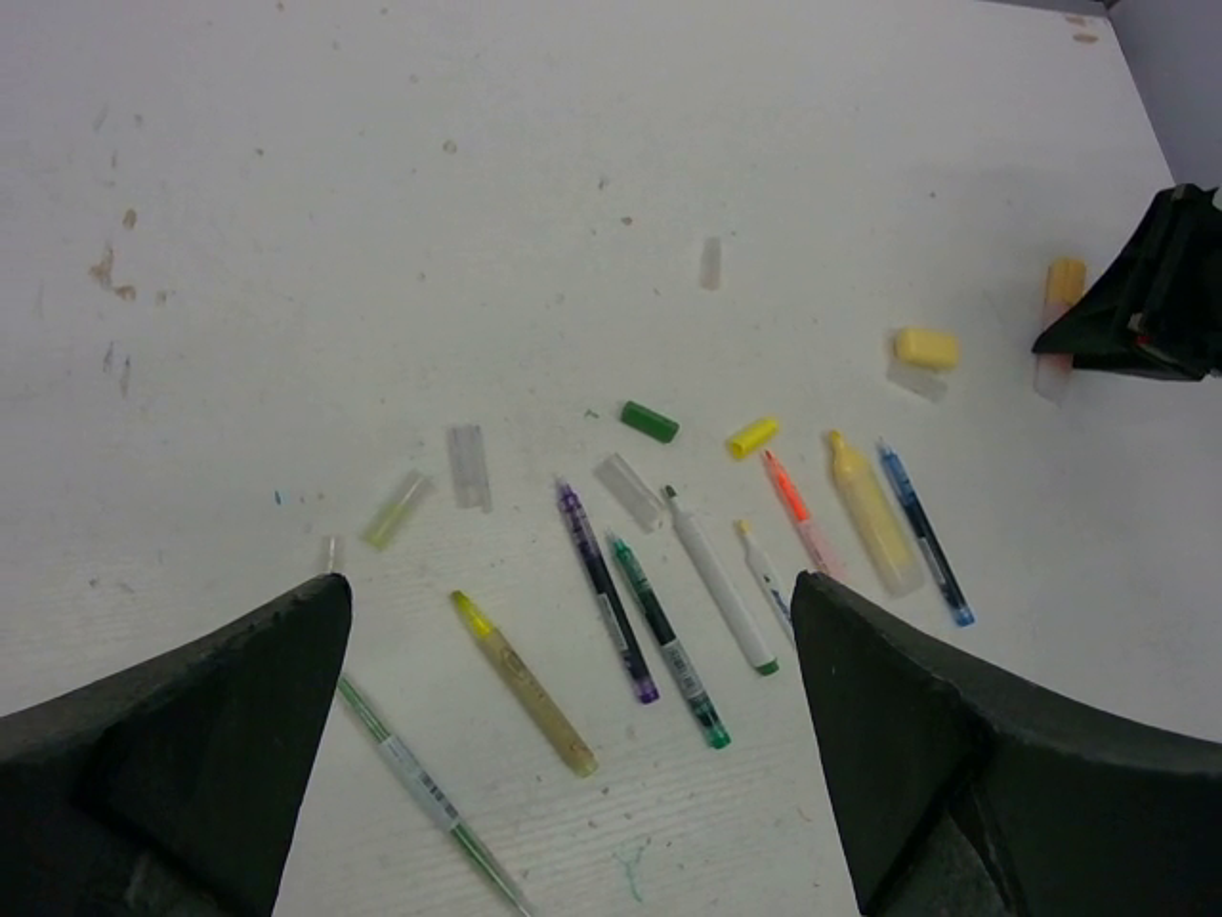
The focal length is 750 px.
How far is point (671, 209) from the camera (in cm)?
45.4
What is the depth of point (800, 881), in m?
0.37
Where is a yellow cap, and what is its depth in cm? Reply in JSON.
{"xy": [766, 428], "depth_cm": 42.6}
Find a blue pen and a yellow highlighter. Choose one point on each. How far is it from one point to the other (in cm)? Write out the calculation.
Blue pen: at (892, 467), depth ≈ 45.4 cm
Yellow highlighter: at (554, 725), depth ≈ 34.5 cm
Gap across the image ≈ 23.0 cm
Depth gap = 45.4 - 34.5 = 10.9 cm
Distance = √(gap across the image² + depth gap²) = √(23.0² + 10.9²) = 25.5 cm
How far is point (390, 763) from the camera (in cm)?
32.4
